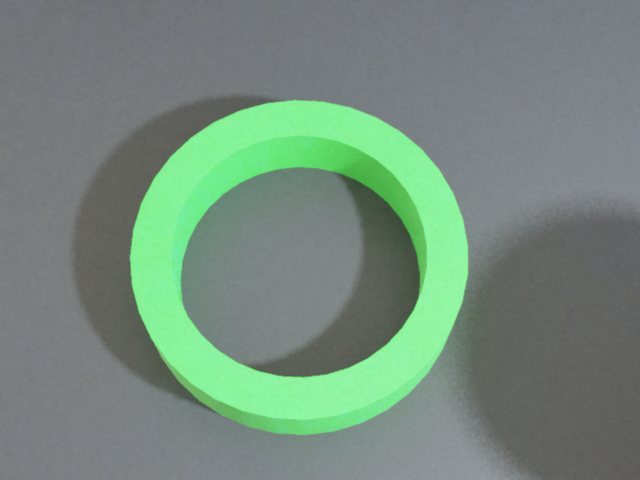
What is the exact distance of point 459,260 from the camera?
333mm

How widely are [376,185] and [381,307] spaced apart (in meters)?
0.039

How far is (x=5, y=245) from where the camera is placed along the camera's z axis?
35.9 cm

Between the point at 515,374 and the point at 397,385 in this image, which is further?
the point at 515,374

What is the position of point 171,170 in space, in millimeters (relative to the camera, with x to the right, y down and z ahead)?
(-45, -21, 342)

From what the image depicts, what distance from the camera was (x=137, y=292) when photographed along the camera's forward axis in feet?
1.080

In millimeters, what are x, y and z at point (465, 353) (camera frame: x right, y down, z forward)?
(45, 35, 348)

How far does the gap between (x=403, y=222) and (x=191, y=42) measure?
97 millimetres

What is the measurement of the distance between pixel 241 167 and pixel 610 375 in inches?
5.19

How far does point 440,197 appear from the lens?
340 millimetres

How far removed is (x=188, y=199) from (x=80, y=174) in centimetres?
4.8

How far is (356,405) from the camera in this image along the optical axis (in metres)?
0.318

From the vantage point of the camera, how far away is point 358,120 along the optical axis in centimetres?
34.8

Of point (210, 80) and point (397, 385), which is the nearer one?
point (397, 385)

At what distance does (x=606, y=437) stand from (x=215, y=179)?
0.470 ft

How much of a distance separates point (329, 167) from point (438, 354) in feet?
0.233

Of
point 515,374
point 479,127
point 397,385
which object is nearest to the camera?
point 397,385

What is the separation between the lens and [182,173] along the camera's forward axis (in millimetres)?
342

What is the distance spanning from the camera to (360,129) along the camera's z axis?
1.140ft

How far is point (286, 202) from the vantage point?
0.365m

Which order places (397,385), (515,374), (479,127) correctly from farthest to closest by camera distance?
(479,127) > (515,374) > (397,385)

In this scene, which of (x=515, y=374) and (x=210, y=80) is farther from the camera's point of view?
(x=210, y=80)

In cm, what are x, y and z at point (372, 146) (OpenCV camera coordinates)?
(1.6, -2.9, 34.5)
